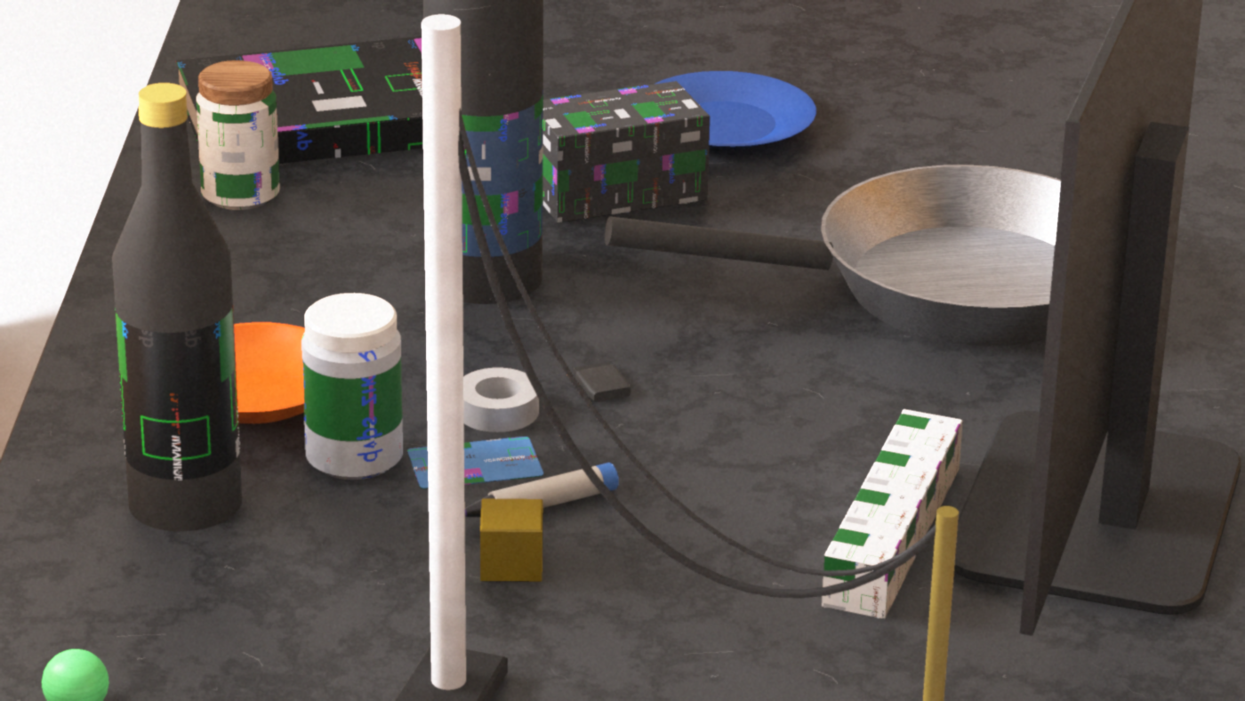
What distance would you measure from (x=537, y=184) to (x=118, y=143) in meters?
1.810

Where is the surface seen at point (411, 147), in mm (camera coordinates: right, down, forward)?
(-174, -168, 2668)

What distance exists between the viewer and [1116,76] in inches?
73.90

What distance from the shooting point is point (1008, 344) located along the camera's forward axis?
2.389 metres

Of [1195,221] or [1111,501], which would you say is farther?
[1195,221]

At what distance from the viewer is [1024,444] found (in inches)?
88.31

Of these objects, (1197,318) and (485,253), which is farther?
(1197,318)

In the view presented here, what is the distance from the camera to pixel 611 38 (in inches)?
113.30

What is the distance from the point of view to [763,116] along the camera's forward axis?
8.952 ft

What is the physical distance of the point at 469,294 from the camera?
95.66 inches

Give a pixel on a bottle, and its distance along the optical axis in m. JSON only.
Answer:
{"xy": [175, 336], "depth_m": 2.074}

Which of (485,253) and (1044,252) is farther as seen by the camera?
(1044,252)

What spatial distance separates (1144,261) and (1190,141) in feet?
2.230

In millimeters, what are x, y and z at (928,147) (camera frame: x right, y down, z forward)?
(255, -169, 2689)

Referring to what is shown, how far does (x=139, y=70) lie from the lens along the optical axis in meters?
4.324

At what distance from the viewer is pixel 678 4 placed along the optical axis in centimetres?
295.0

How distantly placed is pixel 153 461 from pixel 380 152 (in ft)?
1.966

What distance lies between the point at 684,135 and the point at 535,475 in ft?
1.453

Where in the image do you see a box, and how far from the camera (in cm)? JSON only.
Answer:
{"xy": [623, 151], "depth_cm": 254.5}
